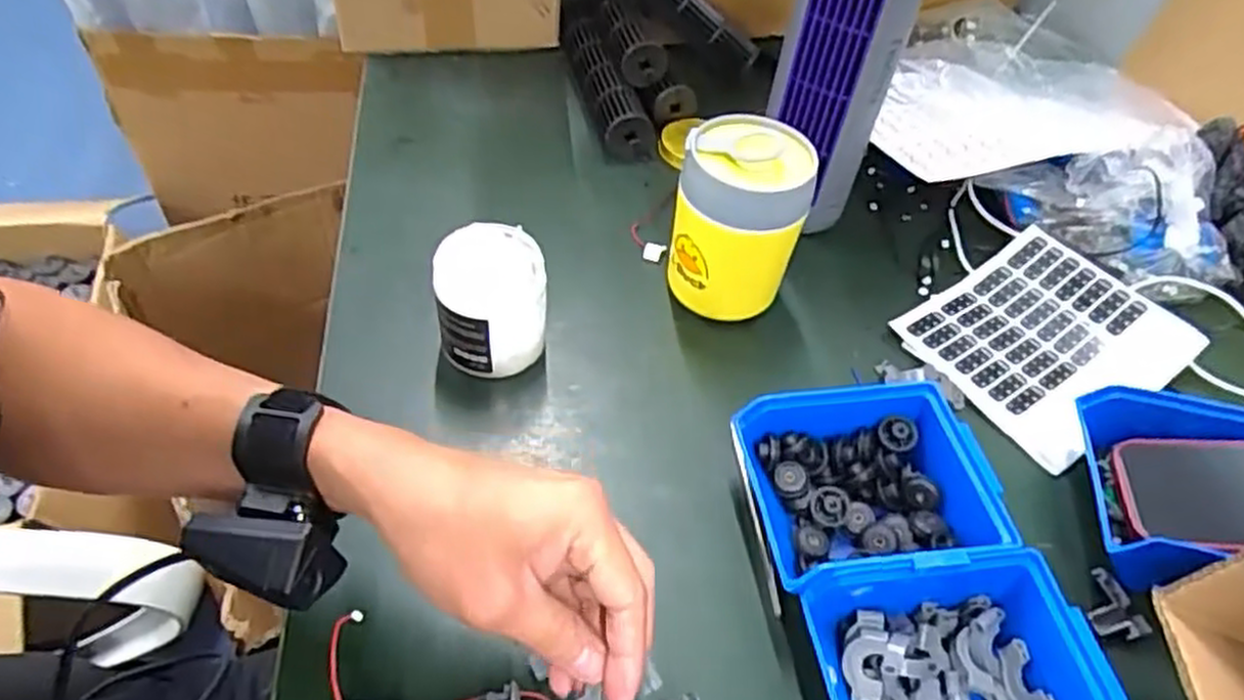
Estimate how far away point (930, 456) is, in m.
0.446
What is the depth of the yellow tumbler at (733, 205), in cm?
57.8
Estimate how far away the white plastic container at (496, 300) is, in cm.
54.6
